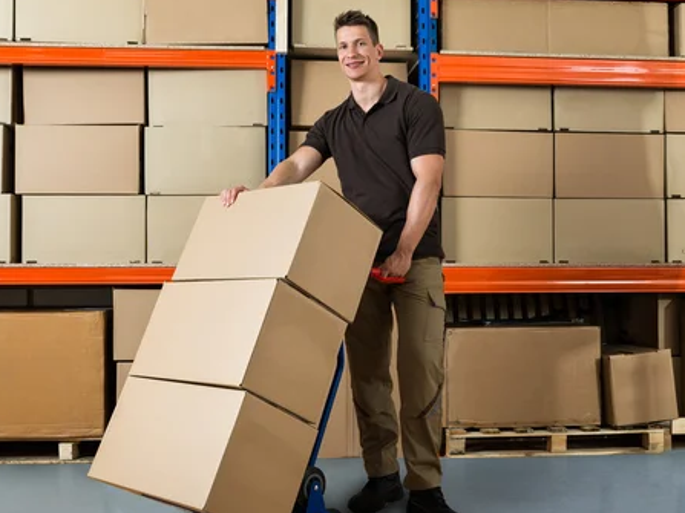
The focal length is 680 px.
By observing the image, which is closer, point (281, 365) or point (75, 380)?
point (281, 365)

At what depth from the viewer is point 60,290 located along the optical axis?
412 cm

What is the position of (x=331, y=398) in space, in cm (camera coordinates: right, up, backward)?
(-4, -47, -220)

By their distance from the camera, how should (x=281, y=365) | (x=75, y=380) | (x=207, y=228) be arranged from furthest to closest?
(x=75, y=380), (x=207, y=228), (x=281, y=365)

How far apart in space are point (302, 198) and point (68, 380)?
6.14 ft

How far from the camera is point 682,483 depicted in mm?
2952

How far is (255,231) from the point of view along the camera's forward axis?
7.08ft

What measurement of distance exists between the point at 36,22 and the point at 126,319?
1546mm

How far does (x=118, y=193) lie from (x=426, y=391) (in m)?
1.87

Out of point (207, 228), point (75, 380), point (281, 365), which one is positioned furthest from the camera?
point (75, 380)

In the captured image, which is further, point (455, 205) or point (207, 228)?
point (455, 205)

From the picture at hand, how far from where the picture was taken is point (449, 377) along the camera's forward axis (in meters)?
3.41

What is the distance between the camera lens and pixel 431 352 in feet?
8.11

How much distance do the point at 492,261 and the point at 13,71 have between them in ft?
8.57

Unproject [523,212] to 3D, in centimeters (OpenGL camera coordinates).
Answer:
(93, 23, -350)

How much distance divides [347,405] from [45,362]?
1.49 m

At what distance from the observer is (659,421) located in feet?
11.6

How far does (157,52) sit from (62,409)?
1822 mm

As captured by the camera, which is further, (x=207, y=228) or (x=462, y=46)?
(x=462, y=46)

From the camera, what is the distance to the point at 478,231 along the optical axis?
3.48 m

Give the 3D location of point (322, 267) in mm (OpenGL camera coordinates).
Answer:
(-62, -33, -2079)

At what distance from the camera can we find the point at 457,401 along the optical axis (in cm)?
340

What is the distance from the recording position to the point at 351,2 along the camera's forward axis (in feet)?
11.5
